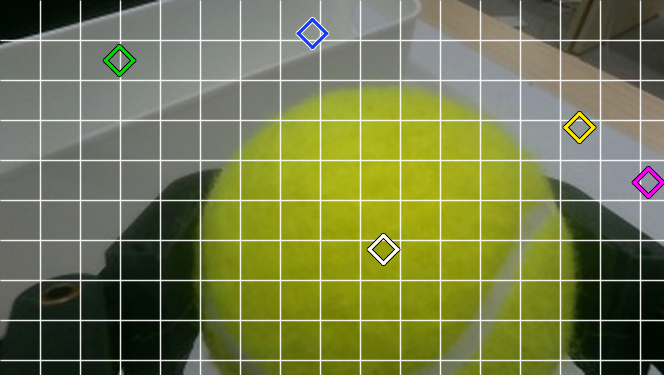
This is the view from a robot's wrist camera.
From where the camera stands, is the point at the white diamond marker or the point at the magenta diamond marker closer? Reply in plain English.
The closer one is the point at the white diamond marker.
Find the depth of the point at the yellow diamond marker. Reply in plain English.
I'd estimate 32.0 cm.
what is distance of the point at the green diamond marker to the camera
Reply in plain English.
It's about 24.4 cm away.
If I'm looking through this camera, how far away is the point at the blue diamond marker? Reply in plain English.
About 31.4 cm from the camera.
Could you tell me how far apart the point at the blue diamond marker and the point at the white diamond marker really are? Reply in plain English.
Looks like 28.8 cm.
